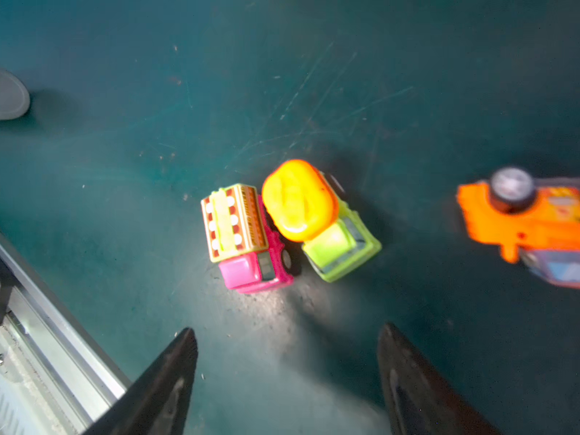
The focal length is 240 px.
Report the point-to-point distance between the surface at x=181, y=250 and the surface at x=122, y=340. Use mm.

about 85 millimeters

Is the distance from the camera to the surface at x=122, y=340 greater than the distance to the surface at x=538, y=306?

yes

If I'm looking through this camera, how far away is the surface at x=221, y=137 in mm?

about 153 millimeters

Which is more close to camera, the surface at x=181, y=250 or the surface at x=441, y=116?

the surface at x=441, y=116

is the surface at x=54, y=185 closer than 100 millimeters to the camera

no

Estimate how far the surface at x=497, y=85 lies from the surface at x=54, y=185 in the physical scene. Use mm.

about 337 millimeters

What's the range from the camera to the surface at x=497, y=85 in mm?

about 102 millimeters

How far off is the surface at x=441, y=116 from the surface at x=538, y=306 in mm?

about 80 millimeters

